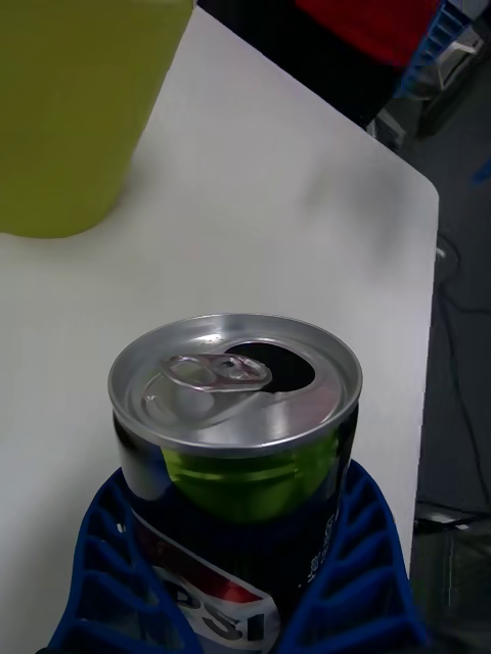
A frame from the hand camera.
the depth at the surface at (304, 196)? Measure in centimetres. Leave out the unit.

56.5

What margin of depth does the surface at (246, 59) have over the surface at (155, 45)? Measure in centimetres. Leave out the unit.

42.8

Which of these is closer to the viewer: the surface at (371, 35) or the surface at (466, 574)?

surface at (371, 35)

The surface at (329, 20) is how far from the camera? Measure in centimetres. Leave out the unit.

75.6

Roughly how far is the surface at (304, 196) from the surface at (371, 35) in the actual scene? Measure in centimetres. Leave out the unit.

44.4

